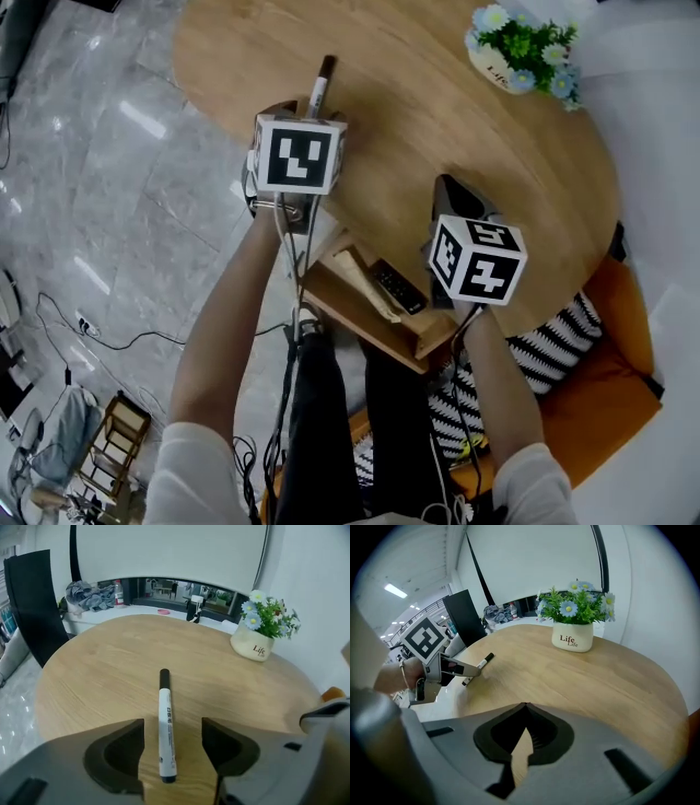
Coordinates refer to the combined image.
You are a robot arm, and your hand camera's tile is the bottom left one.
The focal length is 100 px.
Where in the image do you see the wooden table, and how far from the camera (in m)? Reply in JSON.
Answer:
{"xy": [98, 673], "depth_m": 0.152}

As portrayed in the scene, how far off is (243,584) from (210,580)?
18.5 cm

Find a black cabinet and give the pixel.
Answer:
(34, 597)

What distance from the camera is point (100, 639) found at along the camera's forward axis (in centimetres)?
23.2

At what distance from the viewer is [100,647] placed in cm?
20.6

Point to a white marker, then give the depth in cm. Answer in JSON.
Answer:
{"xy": [165, 727], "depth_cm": 9.7}

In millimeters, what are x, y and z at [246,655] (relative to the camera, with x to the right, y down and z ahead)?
(197, -28, 248)

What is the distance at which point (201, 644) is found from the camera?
268 millimetres

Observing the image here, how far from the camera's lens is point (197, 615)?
21.58 inches

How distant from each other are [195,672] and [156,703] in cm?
9.3

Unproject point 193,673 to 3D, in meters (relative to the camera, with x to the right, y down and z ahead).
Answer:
(0.033, 0.015, 0.183)

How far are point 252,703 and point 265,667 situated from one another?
16.8 centimetres

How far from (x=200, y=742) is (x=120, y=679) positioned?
0.146m

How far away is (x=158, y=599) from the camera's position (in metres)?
0.798

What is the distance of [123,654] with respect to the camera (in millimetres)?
197

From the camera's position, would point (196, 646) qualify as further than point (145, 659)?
Yes

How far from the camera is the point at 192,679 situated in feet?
0.562

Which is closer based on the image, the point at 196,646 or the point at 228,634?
the point at 196,646

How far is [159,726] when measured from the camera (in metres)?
0.099

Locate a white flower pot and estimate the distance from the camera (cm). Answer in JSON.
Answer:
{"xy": [253, 645], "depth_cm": 22.6}

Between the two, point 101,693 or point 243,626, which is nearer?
point 101,693
